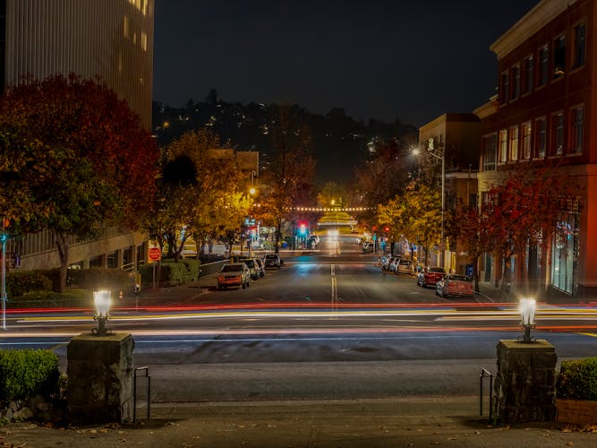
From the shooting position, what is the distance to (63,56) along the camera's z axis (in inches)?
1997

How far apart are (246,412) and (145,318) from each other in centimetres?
1789

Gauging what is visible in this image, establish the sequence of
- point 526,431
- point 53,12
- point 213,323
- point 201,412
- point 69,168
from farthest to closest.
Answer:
point 53,12 > point 69,168 > point 213,323 > point 201,412 > point 526,431

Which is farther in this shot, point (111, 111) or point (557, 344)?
point (111, 111)

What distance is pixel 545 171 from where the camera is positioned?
4096cm

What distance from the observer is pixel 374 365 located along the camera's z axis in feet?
64.6

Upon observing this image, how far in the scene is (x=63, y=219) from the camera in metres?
36.4

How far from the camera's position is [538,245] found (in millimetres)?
43017

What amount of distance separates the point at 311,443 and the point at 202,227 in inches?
1828

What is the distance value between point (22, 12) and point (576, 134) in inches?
1189

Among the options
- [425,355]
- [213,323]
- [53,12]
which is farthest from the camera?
[53,12]

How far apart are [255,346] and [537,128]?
2931 centimetres

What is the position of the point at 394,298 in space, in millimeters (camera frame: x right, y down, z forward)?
(5082, 3966, 41854)

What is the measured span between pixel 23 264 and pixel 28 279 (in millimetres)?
4589

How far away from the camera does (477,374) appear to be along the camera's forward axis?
1819 centimetres

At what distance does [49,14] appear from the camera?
4770 cm

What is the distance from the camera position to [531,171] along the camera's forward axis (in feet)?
145

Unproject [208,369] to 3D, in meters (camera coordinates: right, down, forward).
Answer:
(-2.18, 3.54, 19.24)

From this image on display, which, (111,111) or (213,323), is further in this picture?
(111,111)

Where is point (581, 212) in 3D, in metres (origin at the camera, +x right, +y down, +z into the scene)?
(13.48, -0.53, 37.51)

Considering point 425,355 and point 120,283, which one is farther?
point 120,283

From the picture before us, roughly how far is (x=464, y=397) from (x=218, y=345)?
9.41 meters

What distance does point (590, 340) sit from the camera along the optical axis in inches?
933
